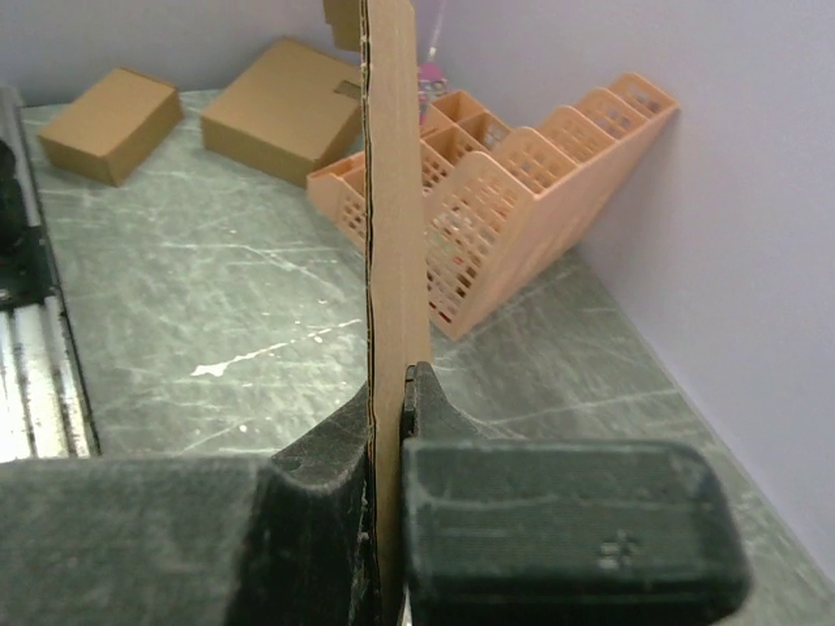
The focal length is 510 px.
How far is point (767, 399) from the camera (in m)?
0.654
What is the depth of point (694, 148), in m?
0.651
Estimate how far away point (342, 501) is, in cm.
4.3
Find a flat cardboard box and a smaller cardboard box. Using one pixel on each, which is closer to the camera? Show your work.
Flat cardboard box: at (281, 110), depth ≈ 78.0 cm
Smaller cardboard box: at (111, 120), depth ≈ 70.2 cm
Compare the depths: 70.2 < 78.0
Answer: smaller cardboard box
